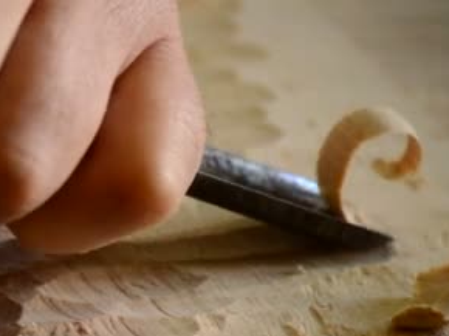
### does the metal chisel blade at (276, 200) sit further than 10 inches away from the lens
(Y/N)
Y.

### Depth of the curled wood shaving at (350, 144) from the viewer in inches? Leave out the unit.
16.7

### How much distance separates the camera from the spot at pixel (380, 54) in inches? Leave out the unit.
20.5

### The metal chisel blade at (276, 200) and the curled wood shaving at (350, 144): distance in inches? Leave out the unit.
0.7

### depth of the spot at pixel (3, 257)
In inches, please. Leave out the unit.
16.2

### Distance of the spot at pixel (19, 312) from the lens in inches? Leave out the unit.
15.5

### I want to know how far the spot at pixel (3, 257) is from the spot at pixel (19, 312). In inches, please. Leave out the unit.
0.9

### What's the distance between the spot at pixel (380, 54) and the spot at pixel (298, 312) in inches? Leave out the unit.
5.4

